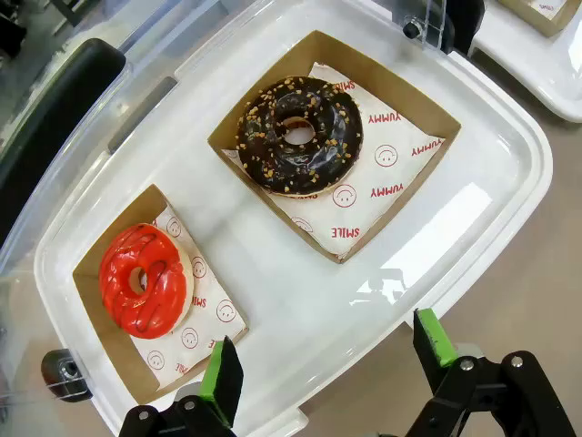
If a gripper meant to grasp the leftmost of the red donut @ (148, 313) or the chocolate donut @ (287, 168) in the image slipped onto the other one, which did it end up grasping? the chocolate donut
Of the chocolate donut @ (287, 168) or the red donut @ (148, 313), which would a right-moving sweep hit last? the chocolate donut
